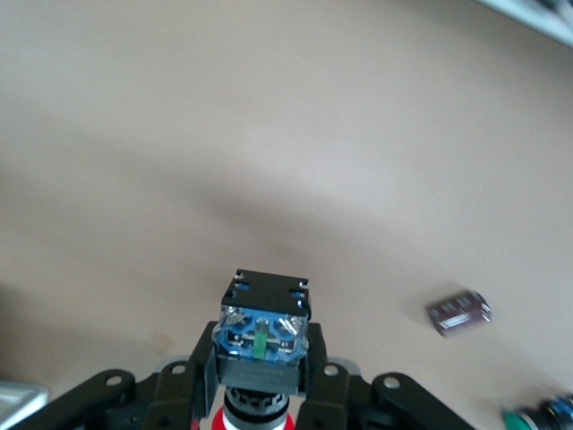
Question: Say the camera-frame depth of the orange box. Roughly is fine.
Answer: no orange box visible

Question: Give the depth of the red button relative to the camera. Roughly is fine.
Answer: approx. 13 cm

